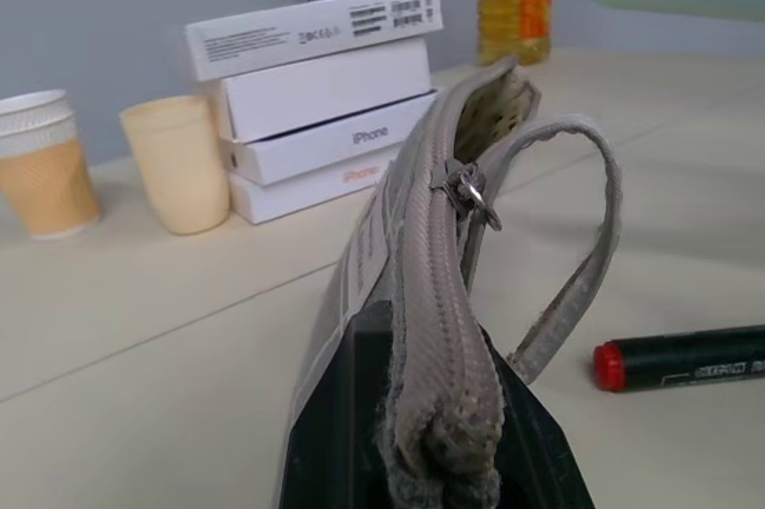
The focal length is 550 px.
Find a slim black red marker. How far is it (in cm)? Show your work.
Location: (749, 352)
Edge pixels: (694, 333), (699, 383)
Apparent span = sqrt((699 - 694)**2 + (383 - 333)**2) = 50 px
Actual span ~ 1.8 cm
Distance from the camera = focal length * actual span / apparent span = 550 * 1.8 / 50 = 19.8 cm
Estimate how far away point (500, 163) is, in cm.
12.7
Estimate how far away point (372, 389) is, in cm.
7.1
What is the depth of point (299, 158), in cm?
37.0
